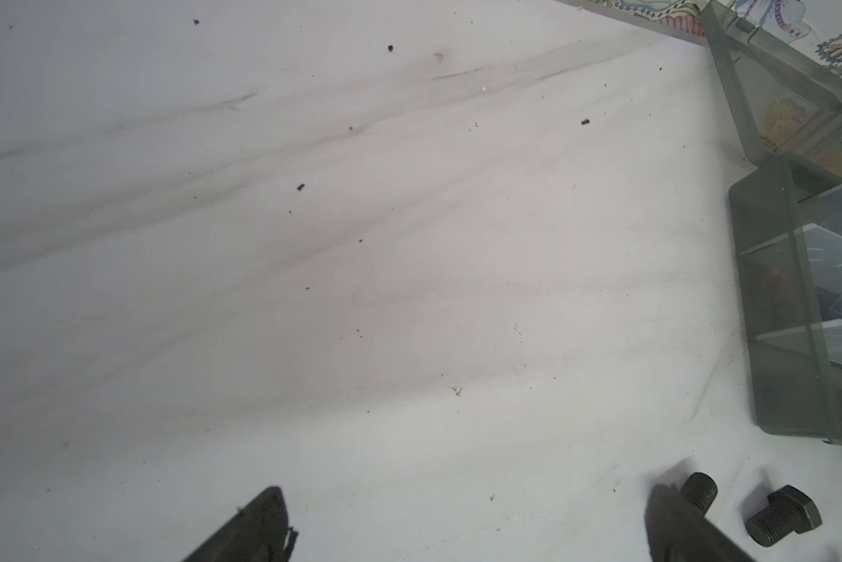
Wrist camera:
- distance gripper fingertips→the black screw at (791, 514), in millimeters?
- 250 millimeters.
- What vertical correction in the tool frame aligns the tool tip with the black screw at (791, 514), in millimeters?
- 125 millimeters down.
